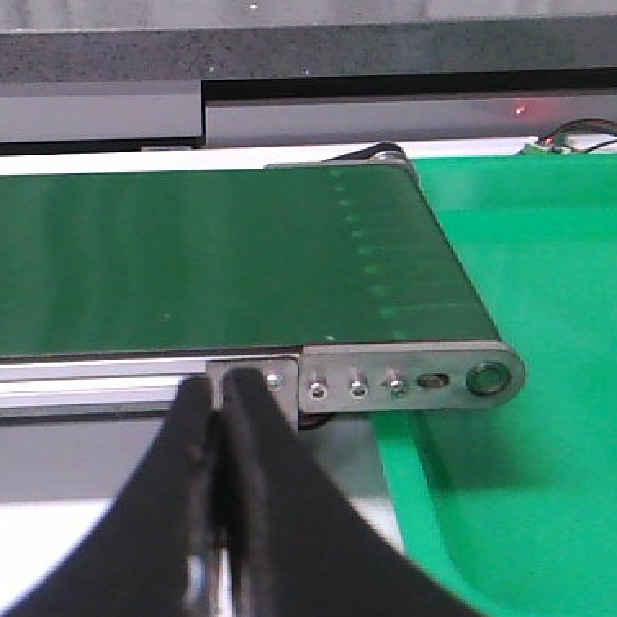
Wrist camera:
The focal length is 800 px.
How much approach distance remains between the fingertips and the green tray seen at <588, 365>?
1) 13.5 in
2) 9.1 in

2

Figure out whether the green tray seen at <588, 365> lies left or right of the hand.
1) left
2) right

2

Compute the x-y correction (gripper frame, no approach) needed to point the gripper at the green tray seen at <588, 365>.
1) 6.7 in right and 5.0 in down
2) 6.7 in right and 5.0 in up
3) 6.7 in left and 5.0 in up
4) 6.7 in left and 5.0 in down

1

